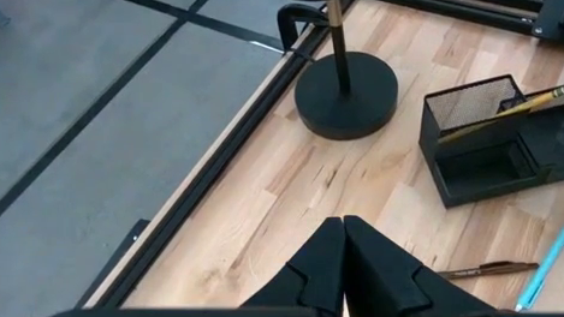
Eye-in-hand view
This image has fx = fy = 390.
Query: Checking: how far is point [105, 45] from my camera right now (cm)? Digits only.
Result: 231.7
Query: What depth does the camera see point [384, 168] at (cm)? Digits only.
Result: 51.9
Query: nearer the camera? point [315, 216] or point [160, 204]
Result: point [315, 216]
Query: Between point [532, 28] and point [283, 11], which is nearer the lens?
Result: point [532, 28]
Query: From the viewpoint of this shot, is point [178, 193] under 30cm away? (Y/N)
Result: N.
